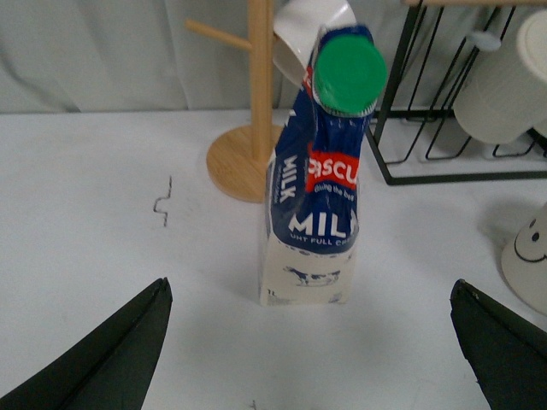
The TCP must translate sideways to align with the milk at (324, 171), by 1.5 centimetres right.
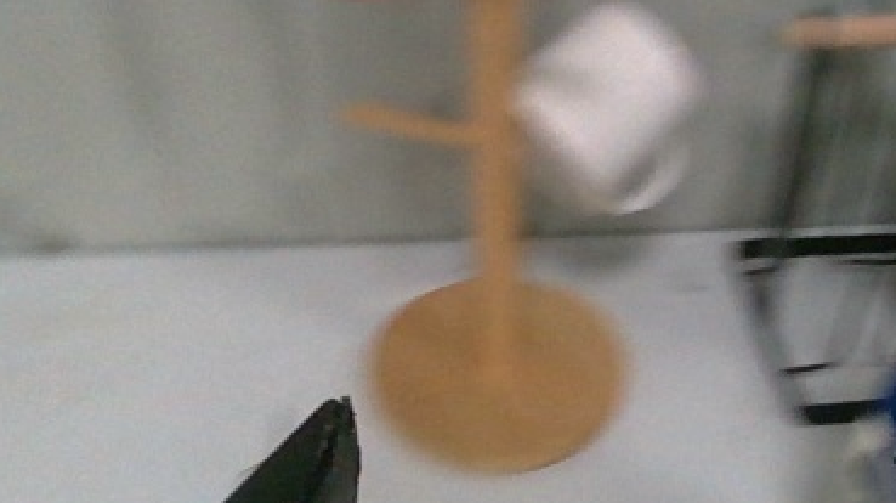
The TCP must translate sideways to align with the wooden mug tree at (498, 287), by 1.9 centimetres left.
